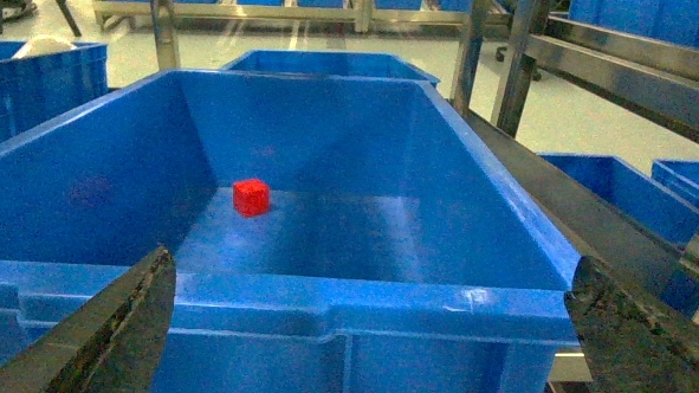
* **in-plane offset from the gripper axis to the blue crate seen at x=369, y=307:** right by 5 mm, then down by 69 mm
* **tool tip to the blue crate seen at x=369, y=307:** 87 mm
